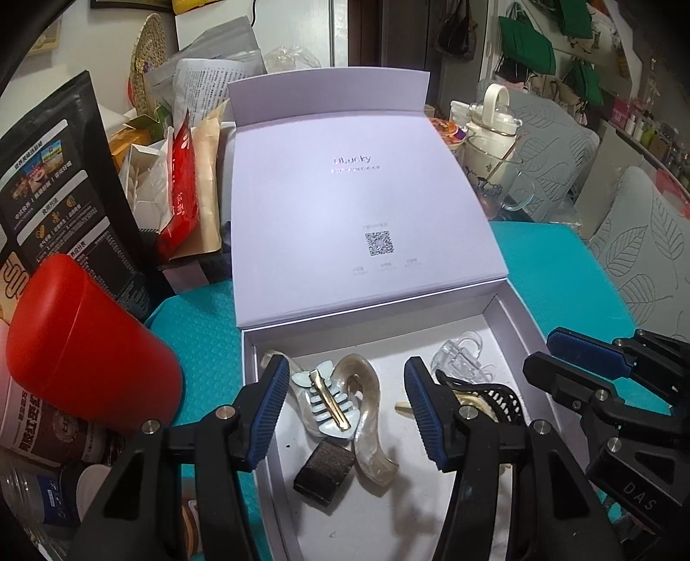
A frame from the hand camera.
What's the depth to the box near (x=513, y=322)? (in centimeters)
Roughly 19.6 centimeters from the viewpoint.
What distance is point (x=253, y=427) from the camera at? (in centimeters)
7.2 centimeters.
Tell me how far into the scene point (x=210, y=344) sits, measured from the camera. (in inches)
Estimated at 8.7 inches.
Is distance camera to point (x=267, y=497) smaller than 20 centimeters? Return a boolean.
true
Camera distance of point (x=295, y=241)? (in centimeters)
The camera is 19.2 centimeters from point (x=295, y=241).
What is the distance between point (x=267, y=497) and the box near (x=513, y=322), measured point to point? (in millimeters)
Close to 230 millimeters.
